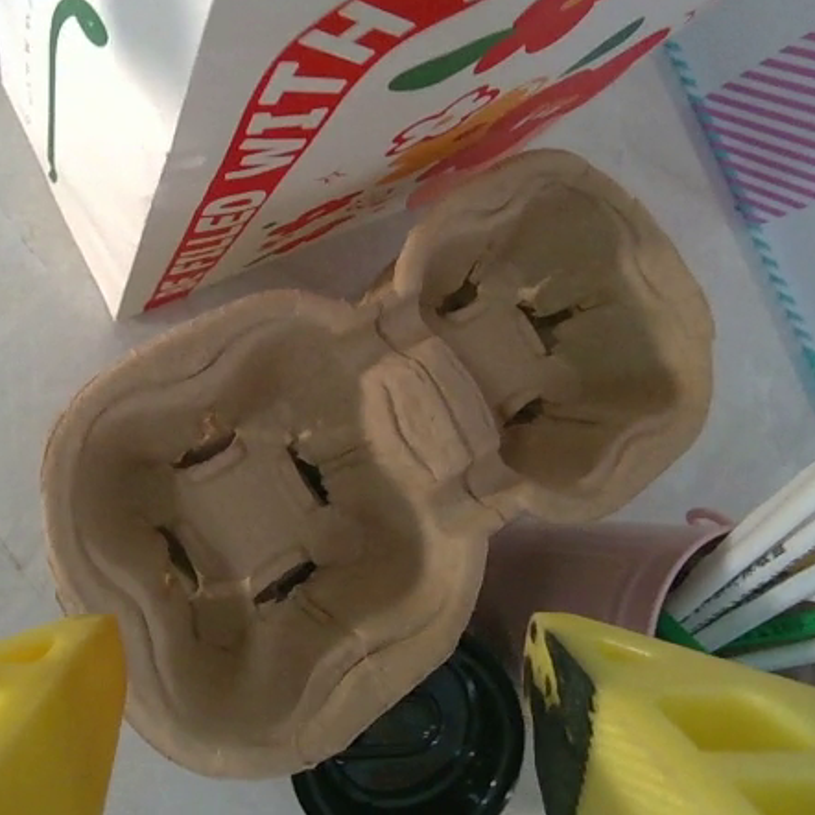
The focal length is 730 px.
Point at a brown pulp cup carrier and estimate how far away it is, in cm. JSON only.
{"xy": [277, 489], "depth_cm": 22.3}
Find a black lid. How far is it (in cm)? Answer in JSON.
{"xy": [441, 755], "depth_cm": 28.2}
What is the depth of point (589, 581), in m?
0.265
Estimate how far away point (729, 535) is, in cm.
24.1
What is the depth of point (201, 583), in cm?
21.2
